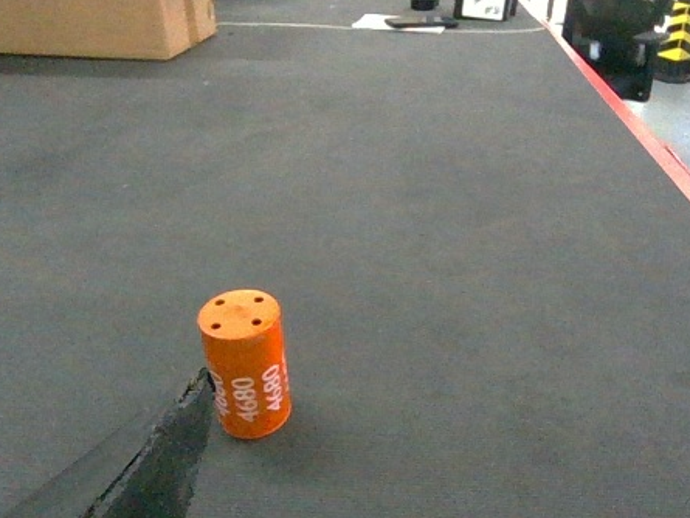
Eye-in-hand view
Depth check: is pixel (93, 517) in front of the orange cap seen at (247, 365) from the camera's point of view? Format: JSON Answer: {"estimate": true}
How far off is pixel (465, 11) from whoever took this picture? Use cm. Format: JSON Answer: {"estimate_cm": 153.7}
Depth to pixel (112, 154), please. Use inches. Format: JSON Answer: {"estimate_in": 31.1}
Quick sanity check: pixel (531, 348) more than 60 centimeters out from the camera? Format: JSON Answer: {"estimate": false}
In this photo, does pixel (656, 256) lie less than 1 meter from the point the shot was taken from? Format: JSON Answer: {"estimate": true}
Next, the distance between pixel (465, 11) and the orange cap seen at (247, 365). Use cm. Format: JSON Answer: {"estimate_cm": 141.2}
